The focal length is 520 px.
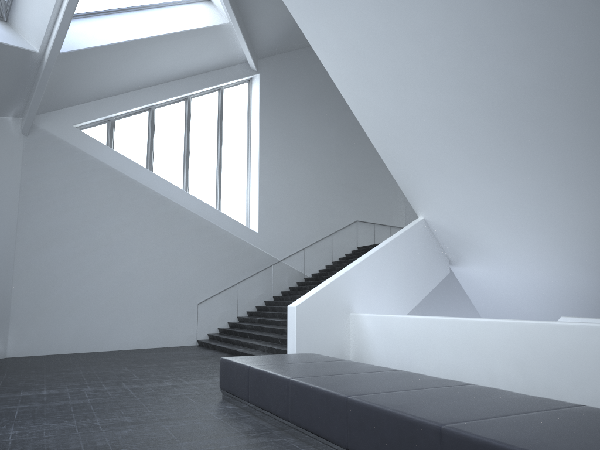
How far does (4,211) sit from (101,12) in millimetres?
5682

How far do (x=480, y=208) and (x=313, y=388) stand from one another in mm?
8517

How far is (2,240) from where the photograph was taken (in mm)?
12465

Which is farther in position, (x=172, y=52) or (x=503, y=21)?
(x=172, y=52)

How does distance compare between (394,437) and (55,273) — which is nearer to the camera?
(394,437)

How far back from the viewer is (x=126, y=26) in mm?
13867

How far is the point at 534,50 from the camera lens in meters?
7.48

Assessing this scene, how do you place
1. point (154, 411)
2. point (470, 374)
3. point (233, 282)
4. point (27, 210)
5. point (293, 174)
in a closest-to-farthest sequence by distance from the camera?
point (154, 411), point (470, 374), point (27, 210), point (233, 282), point (293, 174)

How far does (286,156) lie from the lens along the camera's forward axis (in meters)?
19.4

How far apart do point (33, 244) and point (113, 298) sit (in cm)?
253

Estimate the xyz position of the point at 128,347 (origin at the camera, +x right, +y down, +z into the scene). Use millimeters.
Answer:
(-4827, 3429, 14586)

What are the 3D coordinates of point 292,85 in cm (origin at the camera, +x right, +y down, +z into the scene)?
(-30, -538, 2001)

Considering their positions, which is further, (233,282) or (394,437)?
(233,282)

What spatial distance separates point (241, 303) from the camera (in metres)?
17.3

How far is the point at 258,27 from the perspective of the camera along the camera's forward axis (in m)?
17.3

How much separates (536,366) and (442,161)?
5.65 m

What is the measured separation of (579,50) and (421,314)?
1688cm

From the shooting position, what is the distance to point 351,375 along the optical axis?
558 centimetres

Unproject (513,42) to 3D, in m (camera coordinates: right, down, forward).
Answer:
(3.14, -2.68, 7.64)

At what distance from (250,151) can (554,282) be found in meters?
11.0

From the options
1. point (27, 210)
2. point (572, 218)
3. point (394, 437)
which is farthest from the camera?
point (27, 210)

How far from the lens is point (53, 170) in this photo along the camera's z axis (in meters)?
13.7

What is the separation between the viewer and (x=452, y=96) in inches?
379
